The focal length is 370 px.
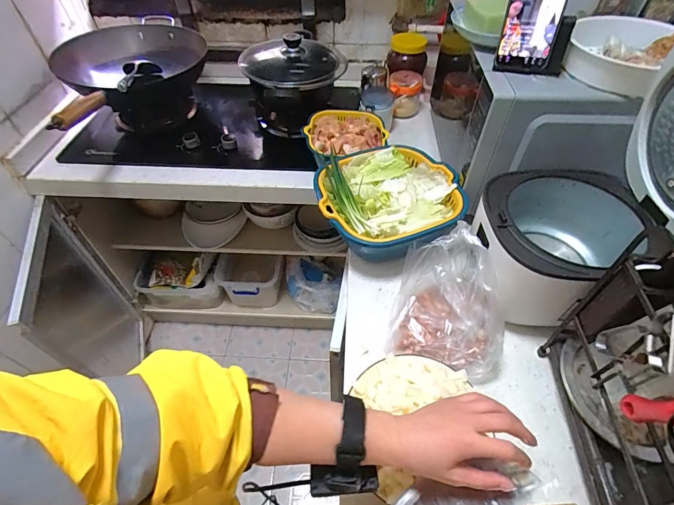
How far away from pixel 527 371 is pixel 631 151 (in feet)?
1.178

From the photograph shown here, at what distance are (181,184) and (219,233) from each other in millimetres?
321

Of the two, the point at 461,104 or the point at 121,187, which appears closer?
the point at 121,187

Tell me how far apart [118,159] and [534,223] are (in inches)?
35.65

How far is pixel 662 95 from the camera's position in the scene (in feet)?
1.551

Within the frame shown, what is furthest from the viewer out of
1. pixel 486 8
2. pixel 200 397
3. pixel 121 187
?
pixel 121 187

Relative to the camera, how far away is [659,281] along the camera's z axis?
36.6cm

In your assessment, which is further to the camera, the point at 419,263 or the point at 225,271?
the point at 225,271

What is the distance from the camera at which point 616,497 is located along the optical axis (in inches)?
16.76

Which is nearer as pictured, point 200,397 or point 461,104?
point 200,397

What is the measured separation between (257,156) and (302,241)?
28.7 cm

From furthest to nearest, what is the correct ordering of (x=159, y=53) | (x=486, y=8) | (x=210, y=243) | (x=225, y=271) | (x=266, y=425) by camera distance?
(x=225, y=271) → (x=210, y=243) → (x=159, y=53) → (x=486, y=8) → (x=266, y=425)

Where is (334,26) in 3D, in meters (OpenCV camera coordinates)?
(-0.007, -0.627, 1.016)

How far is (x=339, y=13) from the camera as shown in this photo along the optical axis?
1.000 m

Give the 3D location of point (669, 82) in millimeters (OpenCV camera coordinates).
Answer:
(417, -213, 461)

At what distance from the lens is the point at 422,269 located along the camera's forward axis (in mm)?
564

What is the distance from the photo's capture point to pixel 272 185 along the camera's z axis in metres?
0.830

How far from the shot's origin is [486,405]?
357 mm

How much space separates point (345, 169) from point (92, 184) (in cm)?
58.6

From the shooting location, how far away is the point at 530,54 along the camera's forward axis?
549 millimetres

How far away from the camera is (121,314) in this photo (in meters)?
1.218

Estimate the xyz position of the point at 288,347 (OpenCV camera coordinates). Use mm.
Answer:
(-183, 360, 1389)

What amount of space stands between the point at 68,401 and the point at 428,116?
0.987 meters
